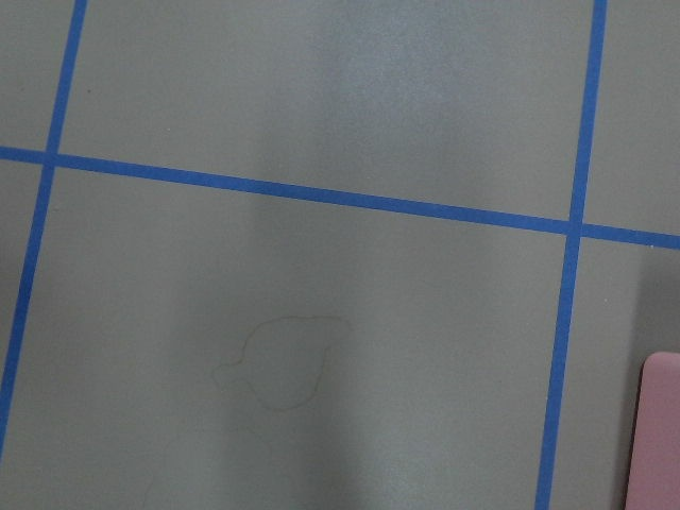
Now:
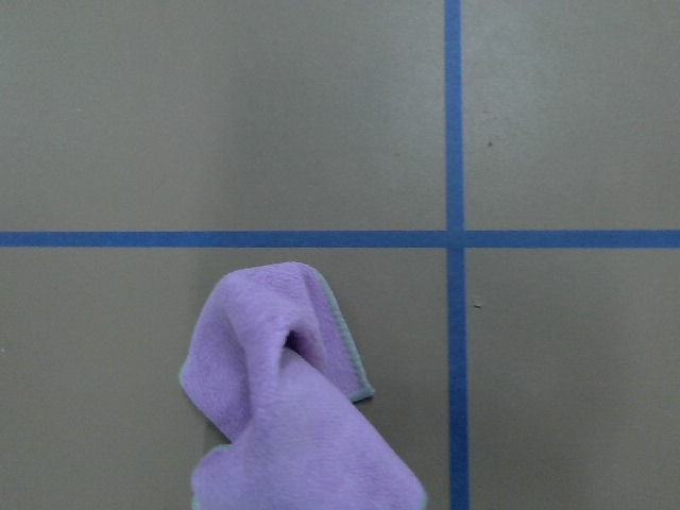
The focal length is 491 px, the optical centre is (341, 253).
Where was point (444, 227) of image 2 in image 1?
[44, 149]
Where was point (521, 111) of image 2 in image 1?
[116, 69]
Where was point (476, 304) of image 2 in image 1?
[55, 207]
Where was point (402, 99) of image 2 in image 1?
[34, 46]
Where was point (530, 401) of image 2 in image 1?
[76, 277]
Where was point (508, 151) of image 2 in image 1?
[100, 99]
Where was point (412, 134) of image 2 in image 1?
[36, 75]
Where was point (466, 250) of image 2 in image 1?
[56, 168]
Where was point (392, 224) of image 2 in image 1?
[9, 141]
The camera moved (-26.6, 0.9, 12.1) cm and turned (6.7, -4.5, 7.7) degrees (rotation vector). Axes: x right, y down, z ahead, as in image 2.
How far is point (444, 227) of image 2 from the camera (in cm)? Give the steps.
In image 1: (44, 149)
Lens distortion: small
With the camera's turn undone = (44, 149) rotated by (-6.7, 4.5, -7.7) degrees = (91, 247)
Shift in x = 91 − 444 = -353 px
Pixels from centre = 91 − 341 = -250 px
Depth = (focal length × move right − pixels from centre × move ahead) ÷ shift = (491 × (-26.6) − (-250) × 12.1) ÷ (-353) = (-13060.6 − (-3025)) ÷ (-353) = -10035.6 ÷ (-353) = 28.4 cm
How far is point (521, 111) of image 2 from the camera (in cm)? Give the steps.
In image 1: (116, 69)
Lens distortion: small
With the camera's turn undone = (116, 69) rotated by (-6.7, 4.5, -7.7) degrees = (150, 164)
Shift in x = 150 − 521 = -371 px
Pixels from centre = 150 − 341 = -191 px
Depth = (focal length × move right − pixels from centre × move ahead) ÷ shift = (491 × (-26.6) − (-191) × 12.1) ÷ (-371) = (-13060.6 − (-2311.1)) ÷ (-371) = -10749.5 ÷ (-371) = 29.0 cm
